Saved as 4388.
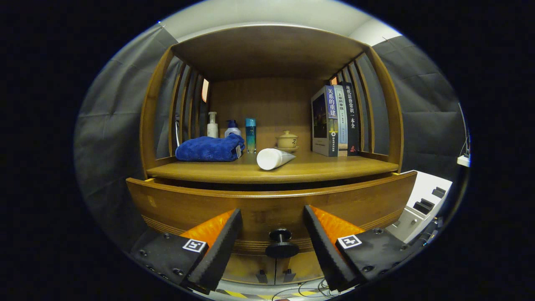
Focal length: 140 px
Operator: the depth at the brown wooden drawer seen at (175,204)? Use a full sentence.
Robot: The camera is separated from the brown wooden drawer seen at (175,204) by 14.4 centimeters.
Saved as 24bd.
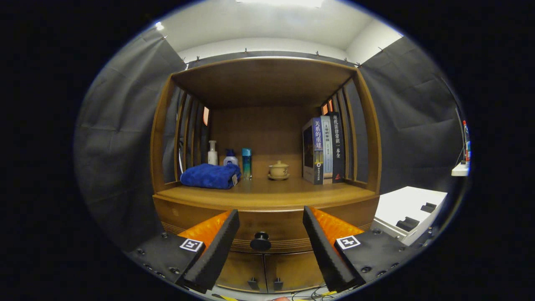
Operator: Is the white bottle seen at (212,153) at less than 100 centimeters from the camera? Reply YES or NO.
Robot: YES
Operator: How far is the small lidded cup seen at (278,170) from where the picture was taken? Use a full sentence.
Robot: The small lidded cup seen at (278,170) has a depth from the camera of 51.4 centimeters.
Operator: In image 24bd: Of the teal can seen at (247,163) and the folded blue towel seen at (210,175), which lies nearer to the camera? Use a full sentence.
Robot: Of the teal can seen at (247,163) and the folded blue towel seen at (210,175), the one in front from the camera's view is the folded blue towel.
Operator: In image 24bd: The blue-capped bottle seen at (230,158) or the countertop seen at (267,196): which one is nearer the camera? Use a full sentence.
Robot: Measured from the camera, the closer of the blue-capped bottle seen at (230,158) and the countertop seen at (267,196) is the countertop.
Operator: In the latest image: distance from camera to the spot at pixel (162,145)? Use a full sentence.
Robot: The spot at pixel (162,145) appears at a camera distance of 28.2 centimeters.
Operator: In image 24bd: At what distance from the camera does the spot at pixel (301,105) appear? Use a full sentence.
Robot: The estimated depth of the spot at pixel (301,105) from the camera is 60.4 centimeters.
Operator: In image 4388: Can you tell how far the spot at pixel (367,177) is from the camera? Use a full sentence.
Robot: The distance from the camera to the spot at pixel (367,177) is 20.7 centimeters.
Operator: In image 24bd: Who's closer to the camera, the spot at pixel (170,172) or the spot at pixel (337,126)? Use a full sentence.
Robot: Of the two, the spot at pixel (170,172) and the spot at pixel (337,126), the one nearest the camera is the spot at pixel (337,126).
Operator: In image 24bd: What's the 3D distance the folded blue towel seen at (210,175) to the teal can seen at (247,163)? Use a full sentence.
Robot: The actual distance between the folded blue towel seen at (210,175) and the teal can seen at (247,163) is close to 21.4 centimeters.
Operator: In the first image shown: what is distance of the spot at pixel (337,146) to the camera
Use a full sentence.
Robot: The camera sees the spot at pixel (337,146) at a depth of 36.7 centimeters.
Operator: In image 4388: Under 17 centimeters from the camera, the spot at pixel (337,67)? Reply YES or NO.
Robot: NO
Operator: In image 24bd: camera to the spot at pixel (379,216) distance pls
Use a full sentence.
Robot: The range from the camera to the spot at pixel (379,216) is 33.2 centimeters.
